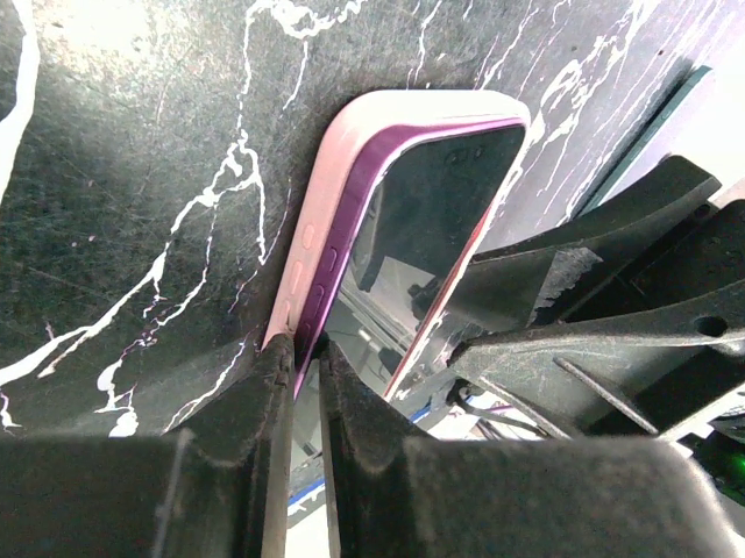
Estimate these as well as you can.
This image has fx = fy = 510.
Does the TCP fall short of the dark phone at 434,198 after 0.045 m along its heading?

no

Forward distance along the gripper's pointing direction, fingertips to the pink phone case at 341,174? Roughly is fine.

1 cm

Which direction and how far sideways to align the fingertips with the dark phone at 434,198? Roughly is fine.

3 cm right

